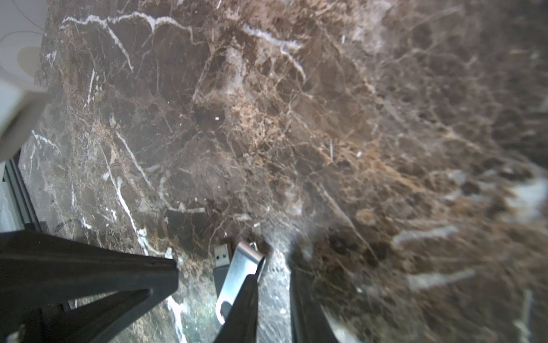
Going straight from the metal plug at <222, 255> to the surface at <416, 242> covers 10.7 cm.
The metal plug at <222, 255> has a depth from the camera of 12.9 cm.
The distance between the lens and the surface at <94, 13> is 23.7 cm.
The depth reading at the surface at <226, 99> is 13.6 cm.
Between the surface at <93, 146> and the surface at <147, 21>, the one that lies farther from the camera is the surface at <93, 146>.
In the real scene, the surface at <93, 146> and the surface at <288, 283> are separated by 26.2 cm, point to point.
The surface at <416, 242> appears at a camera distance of 8.4 cm.
